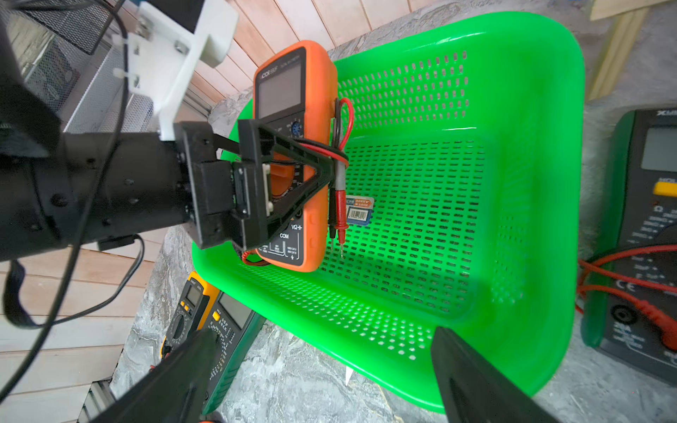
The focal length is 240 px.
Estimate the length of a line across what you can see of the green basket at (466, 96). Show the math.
Real size ≈ 26.3 cm
Edge pixels: (343, 362), (547, 18)
Apparent size = √((547 - 343)² + (362 - 18)²) = 400 px
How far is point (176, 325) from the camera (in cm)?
39.8
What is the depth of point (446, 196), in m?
0.253
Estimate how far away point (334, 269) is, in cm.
29.8
